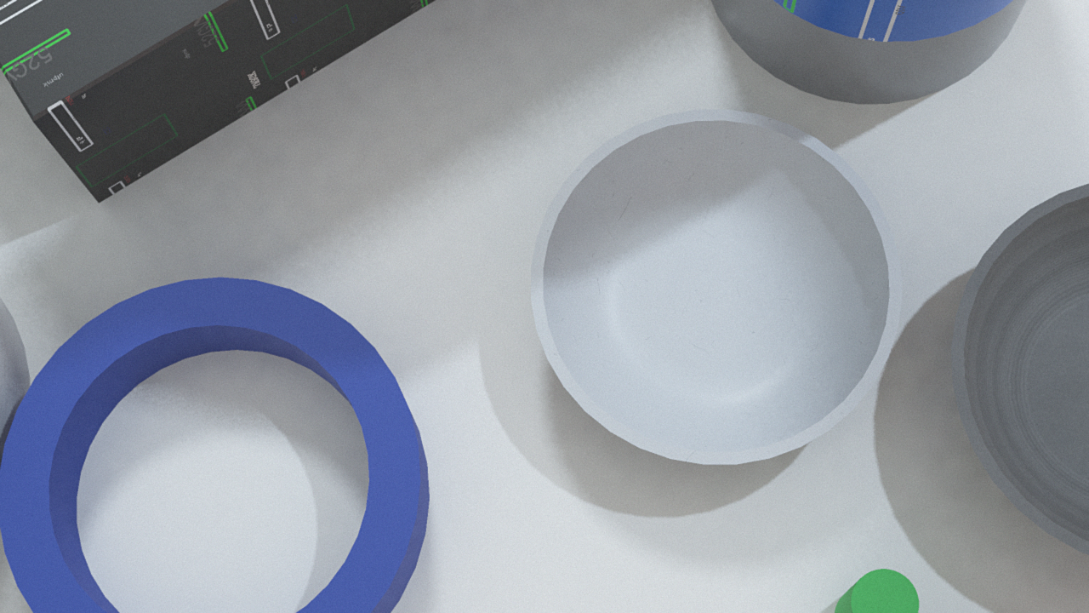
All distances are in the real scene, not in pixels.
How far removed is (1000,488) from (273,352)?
18.0 cm

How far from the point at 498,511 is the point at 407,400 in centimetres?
3.6

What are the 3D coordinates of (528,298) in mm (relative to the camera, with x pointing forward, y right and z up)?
(468, -4, 2)

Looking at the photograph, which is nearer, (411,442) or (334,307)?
(411,442)

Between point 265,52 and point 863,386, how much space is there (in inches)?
6.66

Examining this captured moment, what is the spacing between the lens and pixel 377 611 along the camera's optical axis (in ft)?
1.410

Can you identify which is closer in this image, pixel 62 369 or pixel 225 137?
pixel 62 369

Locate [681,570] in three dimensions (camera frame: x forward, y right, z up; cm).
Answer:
(44.8, 3.4, -6.4)

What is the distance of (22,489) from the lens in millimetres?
433

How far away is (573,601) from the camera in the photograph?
446 millimetres

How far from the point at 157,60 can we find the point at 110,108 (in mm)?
18

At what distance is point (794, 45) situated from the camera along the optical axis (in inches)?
18.06

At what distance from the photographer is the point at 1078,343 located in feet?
1.496

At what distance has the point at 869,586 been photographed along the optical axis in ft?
1.358

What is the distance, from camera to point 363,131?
1.579ft

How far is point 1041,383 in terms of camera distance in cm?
45.4
